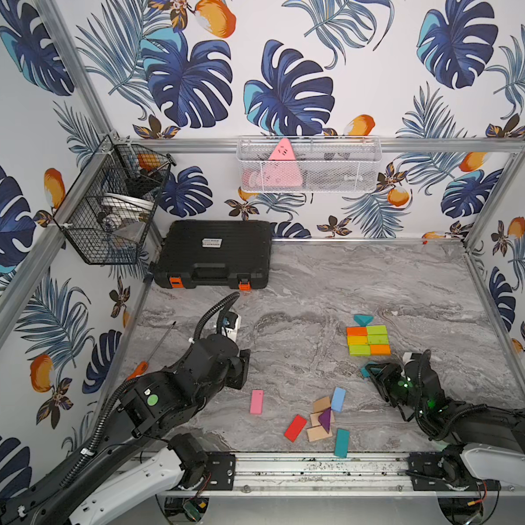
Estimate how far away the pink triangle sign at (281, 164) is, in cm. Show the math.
Endpoints: (281, 139), (281, 188)
Actual span ≈ 13.1 cm
Span in the image = 188 - 139 = 49 px
Focal length ≈ 330 px
Distance = focal length * actual span / span in the image = 330 * 13.1 / 49 = 88.2 cm
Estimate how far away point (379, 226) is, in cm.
124.1
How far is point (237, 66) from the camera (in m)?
0.808
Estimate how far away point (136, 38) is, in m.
0.763
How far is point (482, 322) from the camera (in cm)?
102.0
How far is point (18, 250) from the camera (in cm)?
64.4
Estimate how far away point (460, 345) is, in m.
0.965
